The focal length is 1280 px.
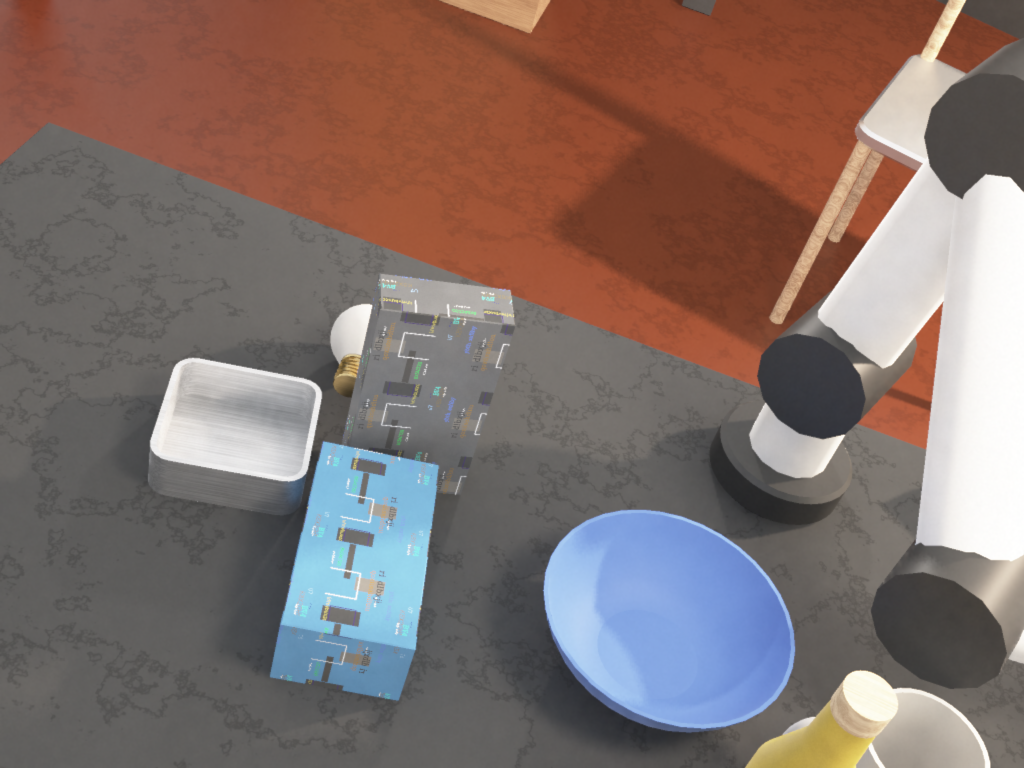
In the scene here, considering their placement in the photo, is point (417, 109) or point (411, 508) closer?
point (411, 508)

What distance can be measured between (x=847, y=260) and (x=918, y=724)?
206.6 cm

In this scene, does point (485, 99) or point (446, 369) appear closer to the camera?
point (446, 369)

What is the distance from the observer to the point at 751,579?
3.138 feet

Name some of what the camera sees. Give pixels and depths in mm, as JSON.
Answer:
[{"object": "tray", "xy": [234, 437], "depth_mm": 993}]

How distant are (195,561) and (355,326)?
24.0cm

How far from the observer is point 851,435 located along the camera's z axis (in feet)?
3.86

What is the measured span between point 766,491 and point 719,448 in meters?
0.06

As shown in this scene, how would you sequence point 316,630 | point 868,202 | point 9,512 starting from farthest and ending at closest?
point 868,202 → point 9,512 → point 316,630

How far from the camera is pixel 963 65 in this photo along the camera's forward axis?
368.9cm

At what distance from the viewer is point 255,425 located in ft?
3.30

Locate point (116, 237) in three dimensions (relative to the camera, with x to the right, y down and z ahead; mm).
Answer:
(-348, -129, 1130)

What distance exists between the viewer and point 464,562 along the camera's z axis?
3.161ft

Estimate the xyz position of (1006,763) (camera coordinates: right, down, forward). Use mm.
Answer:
(367, 281, 951)

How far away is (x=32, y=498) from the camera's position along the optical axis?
2.989 ft

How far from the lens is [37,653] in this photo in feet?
2.71

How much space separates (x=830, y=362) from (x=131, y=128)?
1.91 meters

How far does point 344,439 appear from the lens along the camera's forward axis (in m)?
0.99
